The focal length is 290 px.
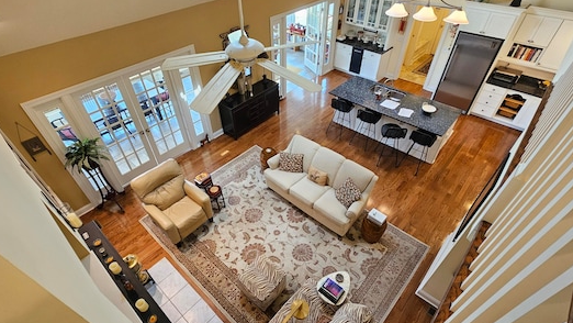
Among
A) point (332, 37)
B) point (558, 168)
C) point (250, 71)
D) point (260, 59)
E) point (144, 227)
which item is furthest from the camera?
point (332, 37)

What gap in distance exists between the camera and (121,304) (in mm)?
2392

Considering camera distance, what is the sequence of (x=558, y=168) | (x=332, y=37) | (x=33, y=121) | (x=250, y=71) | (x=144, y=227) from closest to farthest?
1. (x=558, y=168)
2. (x=33, y=121)
3. (x=144, y=227)
4. (x=250, y=71)
5. (x=332, y=37)

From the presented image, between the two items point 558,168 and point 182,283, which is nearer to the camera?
point 558,168

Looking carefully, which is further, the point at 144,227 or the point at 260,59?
the point at 144,227

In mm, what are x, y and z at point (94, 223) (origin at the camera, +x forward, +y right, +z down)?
(3505, -2426, 786)

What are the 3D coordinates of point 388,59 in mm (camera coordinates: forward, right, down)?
(7954, 2740, -2748)

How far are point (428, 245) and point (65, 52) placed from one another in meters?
5.69

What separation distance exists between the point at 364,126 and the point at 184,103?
12.1 ft

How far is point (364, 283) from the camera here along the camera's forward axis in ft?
12.9

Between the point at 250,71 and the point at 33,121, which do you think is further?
the point at 250,71

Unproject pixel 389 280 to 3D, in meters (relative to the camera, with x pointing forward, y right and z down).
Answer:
(3.97, 1.41, 1.65)

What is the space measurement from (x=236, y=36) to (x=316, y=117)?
4368mm

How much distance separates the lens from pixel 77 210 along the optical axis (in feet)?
15.0

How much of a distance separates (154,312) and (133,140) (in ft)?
10.6

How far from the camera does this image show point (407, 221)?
15.4 ft

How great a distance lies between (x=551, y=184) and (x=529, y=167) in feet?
3.12

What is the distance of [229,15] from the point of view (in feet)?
17.0

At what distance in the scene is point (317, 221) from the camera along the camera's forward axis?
4.61 meters

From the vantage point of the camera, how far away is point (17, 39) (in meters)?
3.07

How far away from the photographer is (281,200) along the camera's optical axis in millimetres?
4981

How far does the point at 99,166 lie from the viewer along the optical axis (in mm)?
4400

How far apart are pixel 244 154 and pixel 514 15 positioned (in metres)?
5.65
